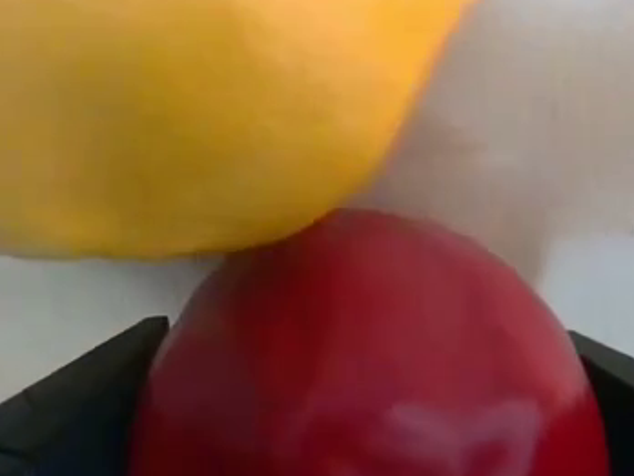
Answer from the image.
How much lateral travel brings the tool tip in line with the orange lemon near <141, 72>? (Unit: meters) 0.026 meters left or so.
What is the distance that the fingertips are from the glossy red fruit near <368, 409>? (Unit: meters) That's about 0.046 meters.
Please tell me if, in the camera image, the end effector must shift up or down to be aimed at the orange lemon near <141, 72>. Should be up.
